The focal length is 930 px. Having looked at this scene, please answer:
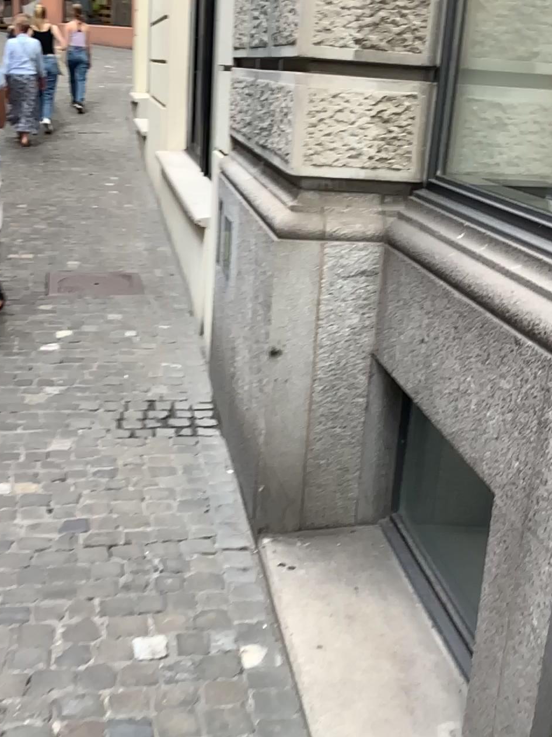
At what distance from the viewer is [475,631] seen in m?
1.87

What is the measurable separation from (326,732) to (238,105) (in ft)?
7.95

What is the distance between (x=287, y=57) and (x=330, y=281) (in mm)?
637

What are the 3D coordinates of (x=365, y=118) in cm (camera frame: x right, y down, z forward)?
(25, -70, 260)

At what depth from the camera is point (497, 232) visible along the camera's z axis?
203cm

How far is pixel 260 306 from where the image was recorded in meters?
3.03

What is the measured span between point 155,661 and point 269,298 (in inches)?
43.6

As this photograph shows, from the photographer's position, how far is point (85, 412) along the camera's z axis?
4.01 m

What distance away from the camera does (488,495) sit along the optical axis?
238 centimetres

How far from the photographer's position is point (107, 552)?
112 inches

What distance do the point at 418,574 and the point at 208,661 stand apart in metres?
0.64

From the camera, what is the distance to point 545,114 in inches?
108

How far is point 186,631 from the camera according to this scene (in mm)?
2458

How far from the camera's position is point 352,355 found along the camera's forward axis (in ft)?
9.16

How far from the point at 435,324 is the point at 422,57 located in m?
0.82

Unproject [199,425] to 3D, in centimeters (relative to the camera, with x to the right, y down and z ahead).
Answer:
(-32, 24, 398)

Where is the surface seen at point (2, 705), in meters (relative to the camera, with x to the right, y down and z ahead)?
(-0.62, 0.76, 2.13)

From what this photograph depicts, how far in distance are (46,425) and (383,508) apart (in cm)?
154
